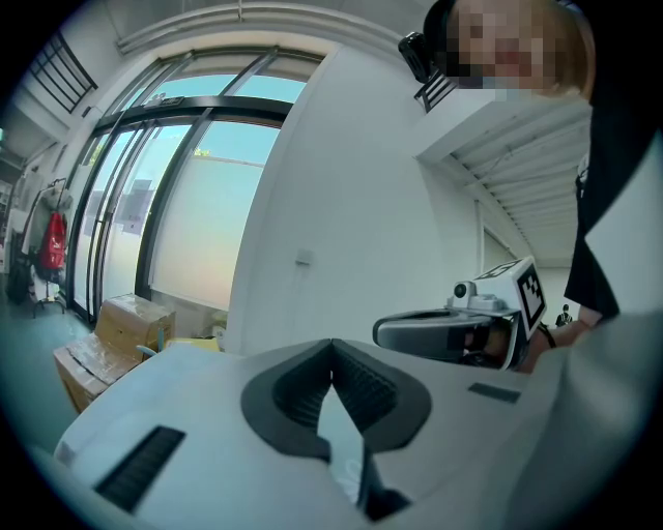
**Question:** Not the pixel distance, the real one: how far is the point at (x=368, y=310) from the point at (x=306, y=299) (mm)?
**Answer:** Approx. 420 mm.

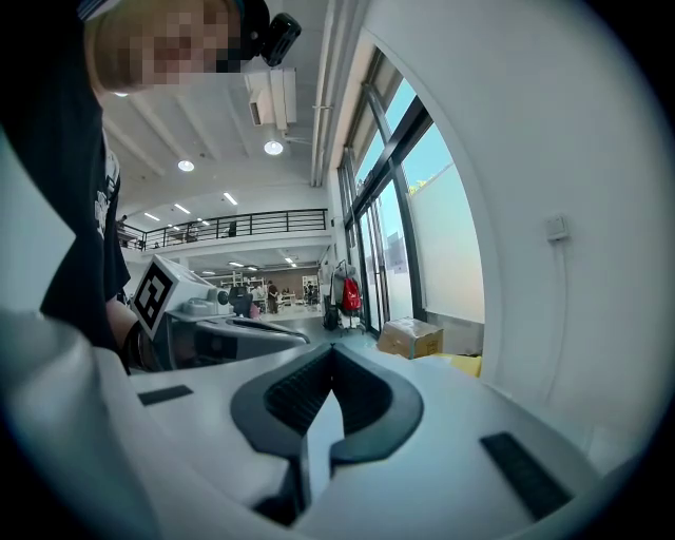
**Question:** Not the pixel distance, the real one: how far is the point at (x=365, y=262) from the point at (x=267, y=273) (mm)?
**Answer:** Approx. 4002 mm.

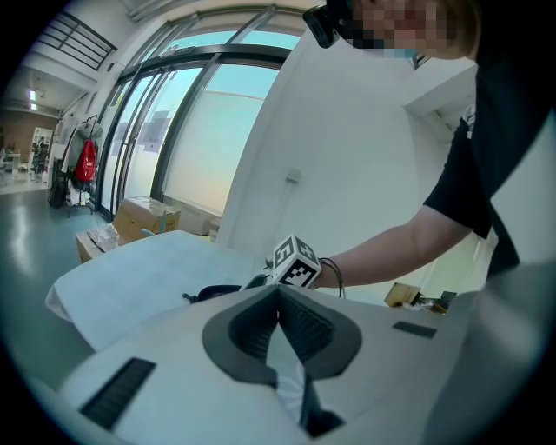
**Question:** Not the pixel distance, the real one: how far is the point at (x=186, y=302) from the point at (x=274, y=197) (mm)?
**Answer:** Approx. 737 mm.

